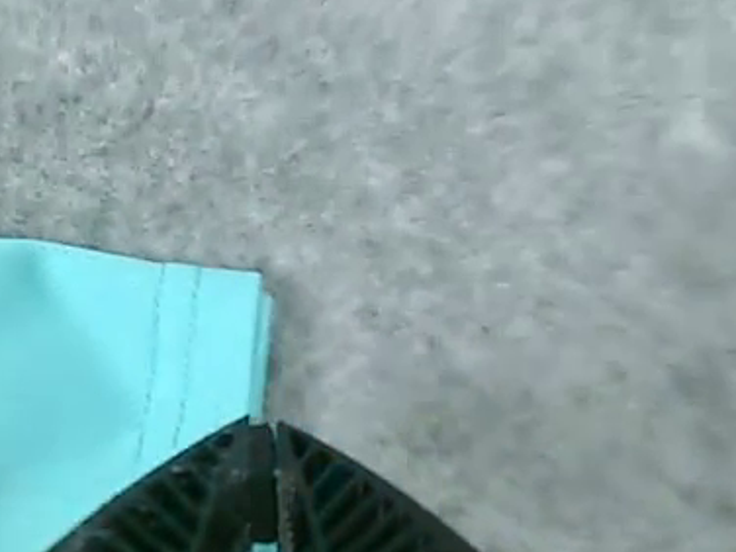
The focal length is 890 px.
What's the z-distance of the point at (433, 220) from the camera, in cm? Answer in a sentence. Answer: In camera coordinates, the point at (433, 220) has a depth of 19.0 centimeters.
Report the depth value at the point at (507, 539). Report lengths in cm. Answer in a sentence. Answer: The distance between the camera and the point at (507, 539) comes out to 20.0 centimeters.
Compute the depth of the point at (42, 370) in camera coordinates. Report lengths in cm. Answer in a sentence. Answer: The picture puts the point at (42, 370) at a depth of 15.8 centimeters.
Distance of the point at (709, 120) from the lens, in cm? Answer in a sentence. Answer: The point at (709, 120) is at a depth of 20.5 centimeters.
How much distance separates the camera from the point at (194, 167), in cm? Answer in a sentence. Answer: From the lens, the point at (194, 167) is about 17.7 centimeters away.
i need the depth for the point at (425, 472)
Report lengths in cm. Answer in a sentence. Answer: In this image, the depth of the point at (425, 472) is roughly 19.3 centimeters.
